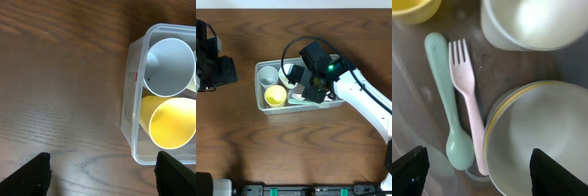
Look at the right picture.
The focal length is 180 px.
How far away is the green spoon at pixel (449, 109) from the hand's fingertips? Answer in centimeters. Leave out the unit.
10.9
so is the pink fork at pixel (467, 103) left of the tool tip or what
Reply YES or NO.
YES.
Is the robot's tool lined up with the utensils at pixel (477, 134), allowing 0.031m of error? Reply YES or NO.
NO.
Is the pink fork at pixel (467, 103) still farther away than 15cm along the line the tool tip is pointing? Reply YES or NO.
NO.
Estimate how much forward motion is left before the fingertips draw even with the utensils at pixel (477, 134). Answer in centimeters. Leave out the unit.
9.2
